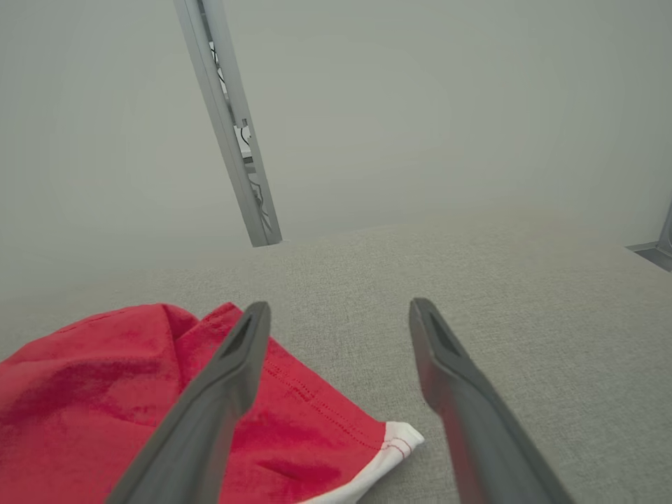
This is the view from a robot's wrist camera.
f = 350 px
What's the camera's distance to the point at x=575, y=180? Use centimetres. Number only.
77.2
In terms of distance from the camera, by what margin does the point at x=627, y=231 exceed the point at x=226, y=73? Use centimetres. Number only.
19.4
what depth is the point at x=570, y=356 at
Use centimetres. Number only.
22.7
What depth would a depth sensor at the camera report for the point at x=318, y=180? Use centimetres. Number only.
73.6
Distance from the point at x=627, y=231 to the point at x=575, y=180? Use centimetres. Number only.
22.3
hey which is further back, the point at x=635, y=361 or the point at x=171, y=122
point at x=171, y=122
